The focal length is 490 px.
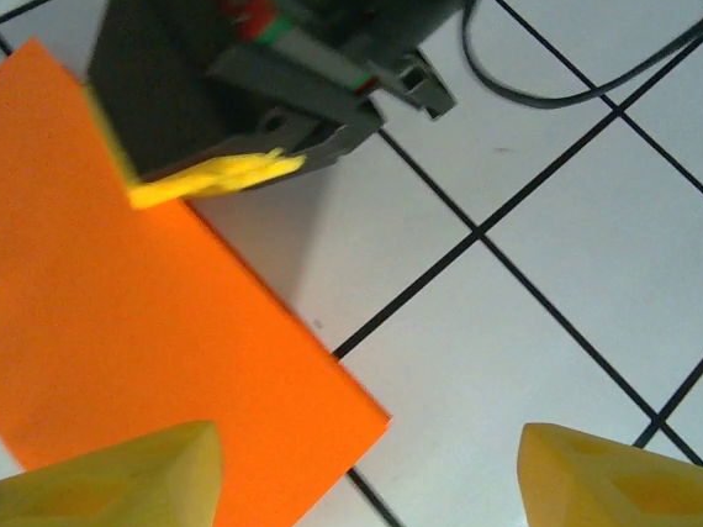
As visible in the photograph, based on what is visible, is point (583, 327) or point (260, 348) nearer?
point (260, 348)

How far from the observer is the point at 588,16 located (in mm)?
248

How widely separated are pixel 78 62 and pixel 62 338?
0.119m

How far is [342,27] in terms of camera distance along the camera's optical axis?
0.102 metres

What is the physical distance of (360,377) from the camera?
0.178 m

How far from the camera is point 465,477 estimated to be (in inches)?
6.71

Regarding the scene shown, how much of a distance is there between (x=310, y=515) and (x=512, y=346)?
0.315 ft

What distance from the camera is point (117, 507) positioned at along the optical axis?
6.2cm

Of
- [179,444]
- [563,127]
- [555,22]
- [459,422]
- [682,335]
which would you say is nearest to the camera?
[179,444]

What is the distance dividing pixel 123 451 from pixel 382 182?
150mm

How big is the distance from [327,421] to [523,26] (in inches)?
8.32

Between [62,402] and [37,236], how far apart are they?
0.060m

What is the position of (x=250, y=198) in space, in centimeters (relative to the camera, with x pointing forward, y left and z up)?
(19.6, 4.0, 2.6)

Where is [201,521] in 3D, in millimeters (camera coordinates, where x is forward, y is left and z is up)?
(85, 26, -45)

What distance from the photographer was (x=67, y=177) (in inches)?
7.15

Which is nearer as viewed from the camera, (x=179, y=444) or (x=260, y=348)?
(x=179, y=444)

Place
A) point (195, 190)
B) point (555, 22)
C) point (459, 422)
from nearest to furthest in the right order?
point (195, 190)
point (459, 422)
point (555, 22)

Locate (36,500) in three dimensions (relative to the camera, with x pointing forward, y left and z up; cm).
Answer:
(6.5, 4.2, -3.2)

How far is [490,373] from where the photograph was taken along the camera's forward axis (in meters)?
0.183

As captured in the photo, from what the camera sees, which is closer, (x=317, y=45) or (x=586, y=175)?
(x=317, y=45)

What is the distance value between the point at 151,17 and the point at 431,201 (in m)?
0.122

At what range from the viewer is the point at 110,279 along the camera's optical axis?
0.172 metres

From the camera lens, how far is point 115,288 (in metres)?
0.172
